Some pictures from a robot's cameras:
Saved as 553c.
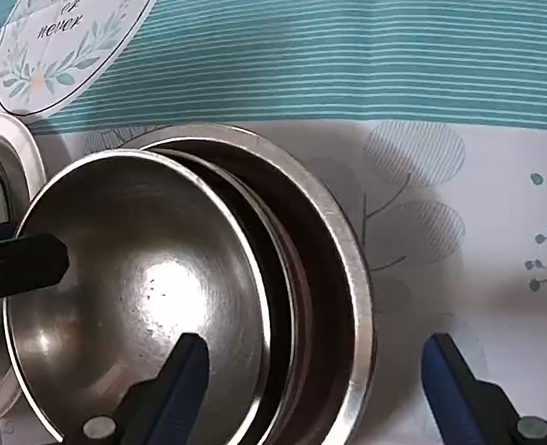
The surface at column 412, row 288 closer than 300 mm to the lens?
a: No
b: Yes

b

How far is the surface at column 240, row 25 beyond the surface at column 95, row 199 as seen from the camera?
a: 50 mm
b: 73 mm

b

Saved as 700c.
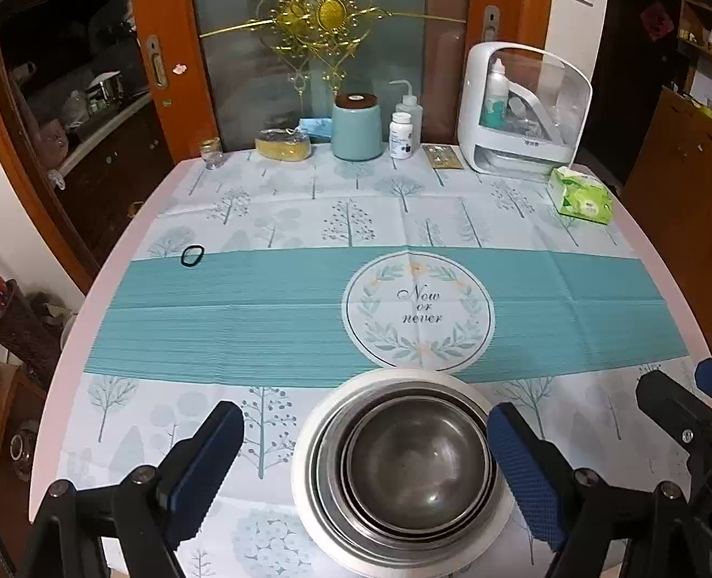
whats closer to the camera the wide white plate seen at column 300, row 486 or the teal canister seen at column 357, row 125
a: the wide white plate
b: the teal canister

a

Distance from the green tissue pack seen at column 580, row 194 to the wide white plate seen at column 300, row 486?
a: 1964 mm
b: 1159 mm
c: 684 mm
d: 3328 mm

c

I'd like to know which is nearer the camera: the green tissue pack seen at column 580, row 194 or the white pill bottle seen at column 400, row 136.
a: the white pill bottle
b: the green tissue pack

b

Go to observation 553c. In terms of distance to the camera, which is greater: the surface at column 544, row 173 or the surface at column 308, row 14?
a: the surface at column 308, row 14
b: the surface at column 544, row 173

a

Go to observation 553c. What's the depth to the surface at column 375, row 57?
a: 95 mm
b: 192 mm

b

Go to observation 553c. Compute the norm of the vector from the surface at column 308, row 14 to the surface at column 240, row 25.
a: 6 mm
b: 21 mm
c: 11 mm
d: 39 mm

d

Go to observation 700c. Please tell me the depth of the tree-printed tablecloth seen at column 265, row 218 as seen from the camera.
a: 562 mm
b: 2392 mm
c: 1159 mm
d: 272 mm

a

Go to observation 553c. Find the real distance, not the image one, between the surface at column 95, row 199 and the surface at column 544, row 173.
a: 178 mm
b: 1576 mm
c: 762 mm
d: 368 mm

a

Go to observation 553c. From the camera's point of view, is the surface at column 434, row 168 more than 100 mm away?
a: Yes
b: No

a

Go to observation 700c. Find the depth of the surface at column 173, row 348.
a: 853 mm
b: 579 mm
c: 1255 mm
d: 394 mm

d

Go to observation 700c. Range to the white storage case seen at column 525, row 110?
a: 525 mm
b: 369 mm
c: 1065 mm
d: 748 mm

a

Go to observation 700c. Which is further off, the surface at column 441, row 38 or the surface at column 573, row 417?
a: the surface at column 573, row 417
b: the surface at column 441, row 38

b

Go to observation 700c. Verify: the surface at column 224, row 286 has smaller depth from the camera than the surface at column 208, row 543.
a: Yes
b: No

b

